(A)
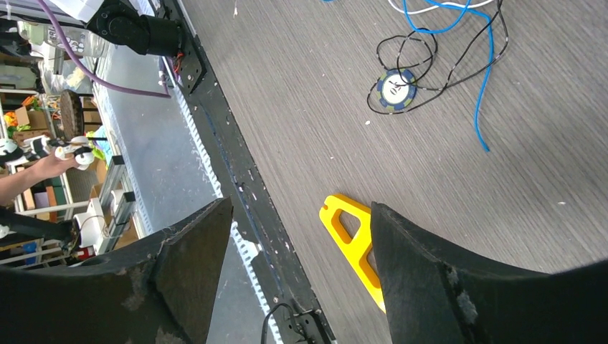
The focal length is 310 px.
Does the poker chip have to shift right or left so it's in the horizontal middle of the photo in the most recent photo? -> left
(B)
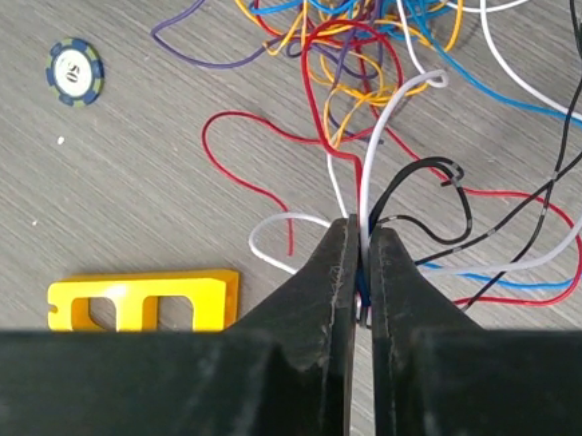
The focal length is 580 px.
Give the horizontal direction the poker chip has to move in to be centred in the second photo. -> right
